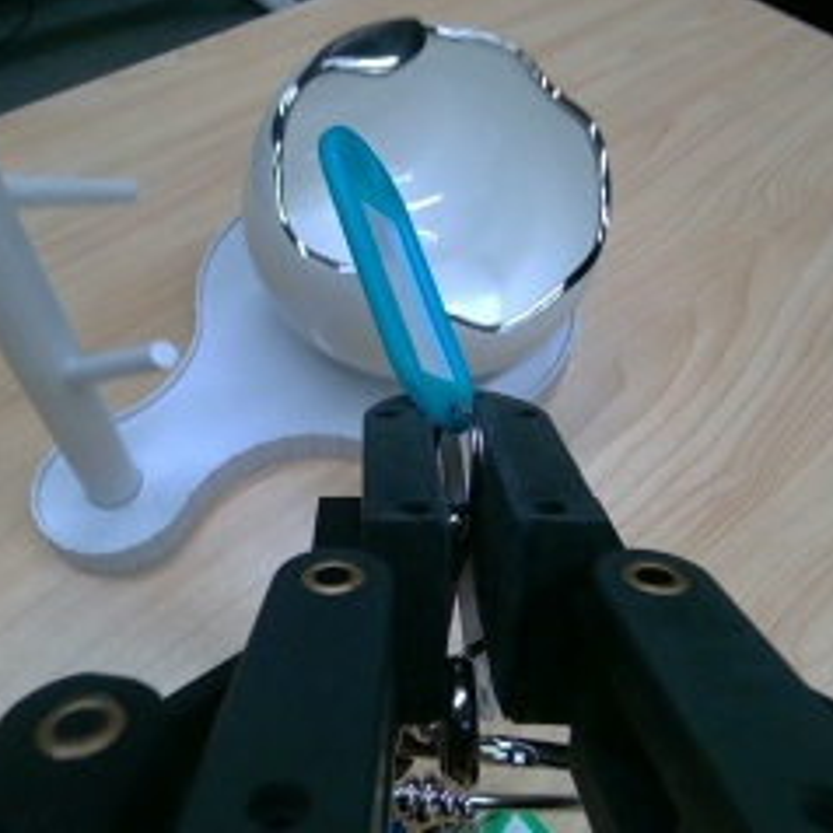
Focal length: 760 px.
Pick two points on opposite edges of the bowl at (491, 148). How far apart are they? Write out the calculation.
True size ≈ 13.3 cm
Edges: (243, 191), (607, 202)
Apparent size = sqrt((607 - 243)^2 + (202 - 191)^2) = 364 px
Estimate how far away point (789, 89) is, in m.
0.458
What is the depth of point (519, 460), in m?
0.091
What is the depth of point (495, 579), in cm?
8.9
